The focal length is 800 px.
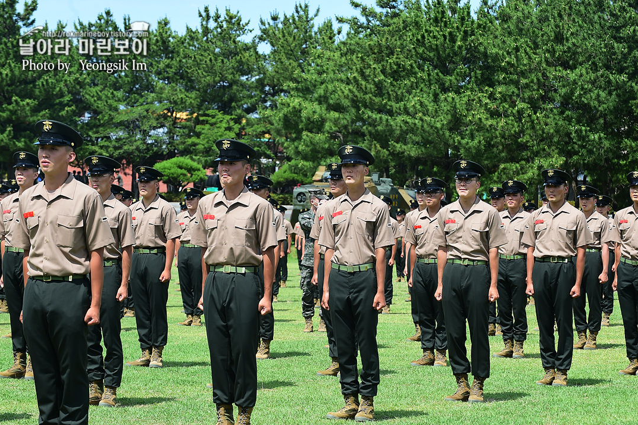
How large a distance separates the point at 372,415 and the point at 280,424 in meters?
0.92

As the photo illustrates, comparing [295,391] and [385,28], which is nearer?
[295,391]

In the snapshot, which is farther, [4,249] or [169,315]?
[169,315]

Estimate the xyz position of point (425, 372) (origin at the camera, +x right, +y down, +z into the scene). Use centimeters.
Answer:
(141, 213, 1058)

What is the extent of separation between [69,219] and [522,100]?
2772cm

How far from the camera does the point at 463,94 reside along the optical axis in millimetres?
33213

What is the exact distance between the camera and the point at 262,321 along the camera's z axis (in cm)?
1212

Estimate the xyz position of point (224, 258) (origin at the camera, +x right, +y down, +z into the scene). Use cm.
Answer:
(-82, 39, 693)

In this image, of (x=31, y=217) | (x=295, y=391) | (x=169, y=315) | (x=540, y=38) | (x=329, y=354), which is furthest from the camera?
(x=540, y=38)

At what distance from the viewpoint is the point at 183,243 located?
610 inches

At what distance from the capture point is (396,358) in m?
11.7

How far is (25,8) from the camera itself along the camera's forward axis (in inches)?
2172

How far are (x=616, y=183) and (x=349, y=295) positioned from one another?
84.8 ft

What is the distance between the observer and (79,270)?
6.02 meters

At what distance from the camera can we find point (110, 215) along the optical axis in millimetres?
8970

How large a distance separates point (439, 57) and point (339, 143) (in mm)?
7721

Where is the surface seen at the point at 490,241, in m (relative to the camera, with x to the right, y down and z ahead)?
(1.86, 0.32, 8.67)

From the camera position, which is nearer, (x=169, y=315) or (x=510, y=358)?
(x=510, y=358)

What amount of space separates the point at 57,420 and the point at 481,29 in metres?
33.2

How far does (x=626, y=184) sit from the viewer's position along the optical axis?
31981 millimetres

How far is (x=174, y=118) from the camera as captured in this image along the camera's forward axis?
56892 millimetres

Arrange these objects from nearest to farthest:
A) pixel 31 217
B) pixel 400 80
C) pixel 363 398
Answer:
pixel 31 217 < pixel 363 398 < pixel 400 80

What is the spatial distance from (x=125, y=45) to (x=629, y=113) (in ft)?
135
